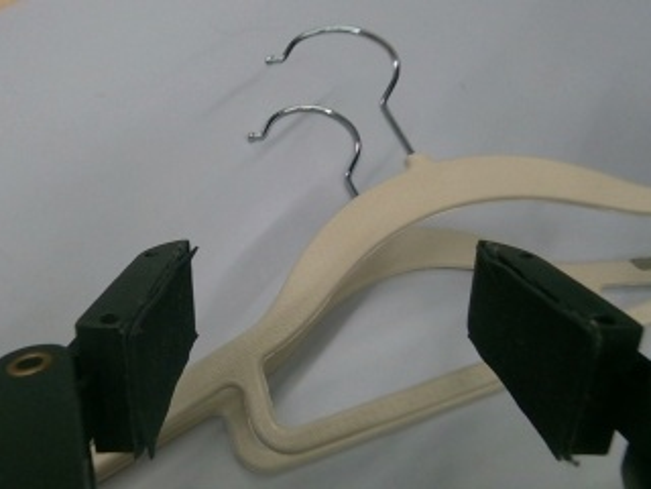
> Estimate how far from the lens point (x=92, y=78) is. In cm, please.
21.2 centimeters
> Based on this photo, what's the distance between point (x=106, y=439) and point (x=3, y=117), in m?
0.190 meters
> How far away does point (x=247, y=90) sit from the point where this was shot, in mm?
224 millimeters
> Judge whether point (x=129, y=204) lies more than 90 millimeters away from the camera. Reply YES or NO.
YES
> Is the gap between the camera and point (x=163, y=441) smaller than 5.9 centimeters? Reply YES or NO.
NO
